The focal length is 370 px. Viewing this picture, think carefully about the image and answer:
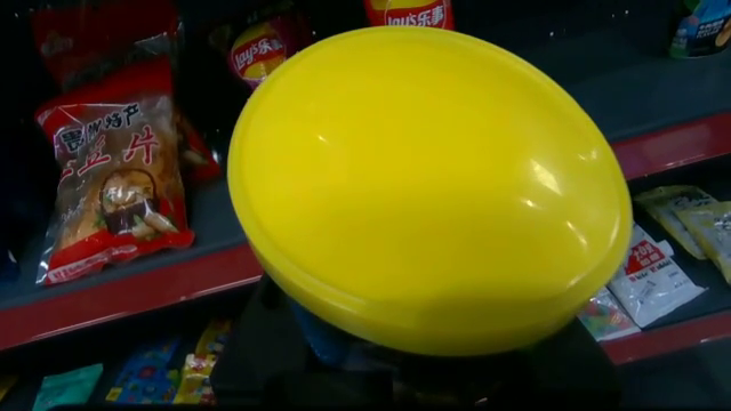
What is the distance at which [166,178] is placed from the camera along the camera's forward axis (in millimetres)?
429

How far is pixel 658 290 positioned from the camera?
0.65m

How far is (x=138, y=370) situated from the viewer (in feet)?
2.69

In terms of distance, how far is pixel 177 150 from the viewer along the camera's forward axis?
1.551 ft

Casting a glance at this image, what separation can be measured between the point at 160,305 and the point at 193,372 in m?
0.47

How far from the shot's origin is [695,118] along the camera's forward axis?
1.182 ft

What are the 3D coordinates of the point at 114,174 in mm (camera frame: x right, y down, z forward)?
(-288, -43, 415)

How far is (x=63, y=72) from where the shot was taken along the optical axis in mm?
505

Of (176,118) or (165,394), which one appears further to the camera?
(165,394)

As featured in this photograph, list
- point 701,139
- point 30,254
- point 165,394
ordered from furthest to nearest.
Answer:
point 165,394 > point 30,254 > point 701,139

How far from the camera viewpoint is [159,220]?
0.40 meters

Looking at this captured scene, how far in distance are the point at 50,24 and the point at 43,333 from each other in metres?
0.41

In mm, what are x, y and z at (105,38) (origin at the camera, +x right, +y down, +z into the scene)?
(-360, -238, 500)

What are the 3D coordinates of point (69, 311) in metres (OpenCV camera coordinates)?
(-0.322, 0.106, 0.393)

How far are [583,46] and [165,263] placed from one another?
646 mm

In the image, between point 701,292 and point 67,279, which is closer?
point 67,279

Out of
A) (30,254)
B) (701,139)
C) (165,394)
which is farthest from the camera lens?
(165,394)

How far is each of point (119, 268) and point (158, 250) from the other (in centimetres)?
4.3

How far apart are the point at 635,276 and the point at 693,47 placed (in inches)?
15.38

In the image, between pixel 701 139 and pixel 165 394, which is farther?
pixel 165 394

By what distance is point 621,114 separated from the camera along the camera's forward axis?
393 millimetres

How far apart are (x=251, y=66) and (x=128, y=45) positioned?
7.26 inches

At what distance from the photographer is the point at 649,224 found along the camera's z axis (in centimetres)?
76.3
